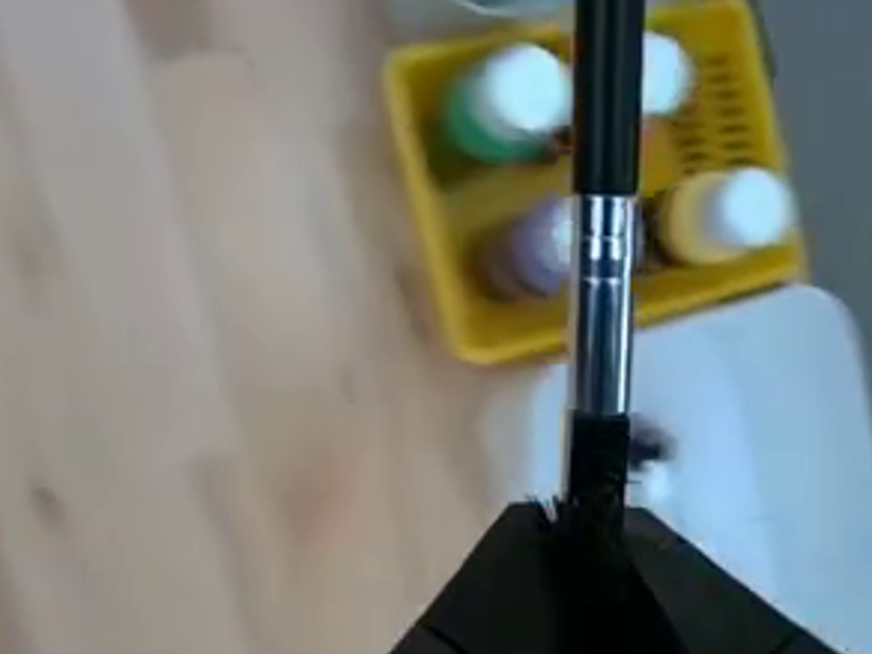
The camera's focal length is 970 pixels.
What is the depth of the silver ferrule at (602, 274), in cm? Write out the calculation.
True size ≈ 2.1 cm
Opposite edges: (597, 414), (606, 196)
Size in pixels = √((606 − 597)² + (414 − 196)²) = 218 px
Distance = focal length × true size / size in pixels = 970 × 2.1 / 218 = 9.3 cm
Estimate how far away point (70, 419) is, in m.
0.357
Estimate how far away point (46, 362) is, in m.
0.354
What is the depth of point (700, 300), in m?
0.378
